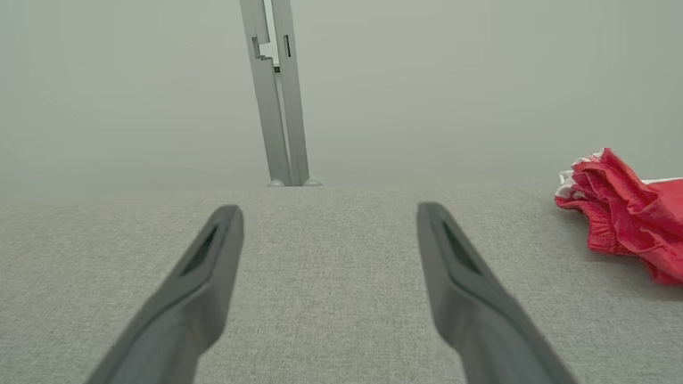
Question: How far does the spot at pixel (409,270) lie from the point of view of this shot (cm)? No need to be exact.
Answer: 34 centimetres.

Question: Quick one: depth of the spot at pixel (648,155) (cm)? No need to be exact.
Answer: 75 centimetres.

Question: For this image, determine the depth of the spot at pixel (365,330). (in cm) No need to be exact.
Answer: 29 centimetres.

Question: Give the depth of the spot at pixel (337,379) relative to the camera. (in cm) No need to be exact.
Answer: 26 centimetres.

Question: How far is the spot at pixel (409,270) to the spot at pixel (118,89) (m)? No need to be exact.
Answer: 0.68 metres.

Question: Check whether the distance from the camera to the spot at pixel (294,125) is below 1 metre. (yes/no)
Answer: Yes.

